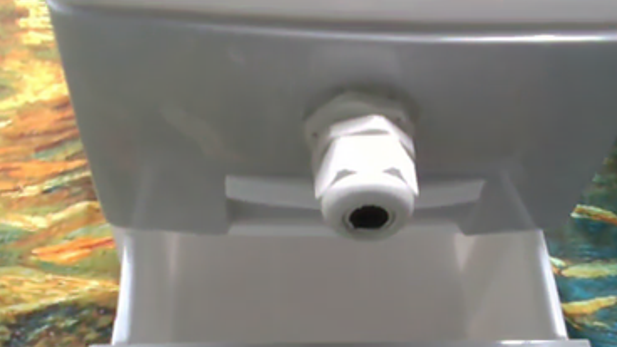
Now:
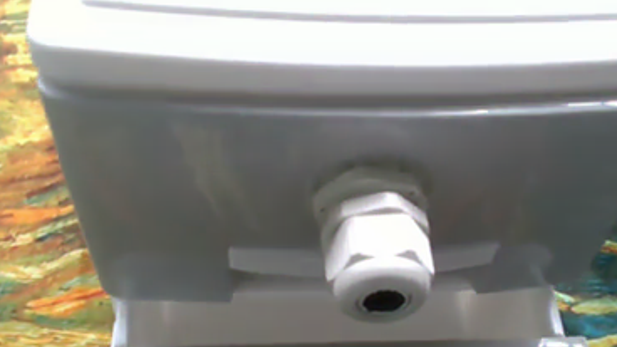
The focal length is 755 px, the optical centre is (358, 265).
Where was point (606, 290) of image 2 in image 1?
[596, 255]
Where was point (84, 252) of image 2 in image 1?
[89, 204]
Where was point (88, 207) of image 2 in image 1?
[96, 131]
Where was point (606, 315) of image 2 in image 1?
[595, 279]
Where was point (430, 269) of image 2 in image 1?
[413, 189]
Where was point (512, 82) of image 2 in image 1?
[495, 11]
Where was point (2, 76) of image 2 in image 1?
[14, 38]
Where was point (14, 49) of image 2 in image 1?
[26, 13]
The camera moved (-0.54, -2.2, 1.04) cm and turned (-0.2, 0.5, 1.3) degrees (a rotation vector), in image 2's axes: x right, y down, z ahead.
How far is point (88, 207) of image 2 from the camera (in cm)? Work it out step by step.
Match in image 1: (96, 131)
Lens distortion: small
Corrected for the turn = (96, 131) rotated by (0.2, -0.5, -1.3) degrees = (85, 134)
Shift in y = 134 - 207 = -73 px
Pixels from centre = 134 - 265 = -131 px
Depth = (focal length · move down - pixels from centre · move ahead) / shift = (755 · (-2.2) - (-131) · 1.04) / (-73) = (-1661 - (-136.24)) / (-73) = -1524.76 / (-73) = 20.9 cm
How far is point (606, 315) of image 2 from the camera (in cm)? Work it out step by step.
Match in image 1: (595, 279)
Lens distortion: small
Corrected for the turn = (595, 279) rotated by (0.2, -0.5, -1.3) degrees = (588, 271)
Shift in y = 271 - 315 = -44 px
Pixels from centre = 271 - 265 = 6 px
Depth = (focal length · move down - pixels from centre · move ahead) / shift = (755 · (-2.2) - 6 · 1.04) / (-44) = (-1661 - 6.24) / (-44) = -1667.24 / (-44) = 37.9 cm
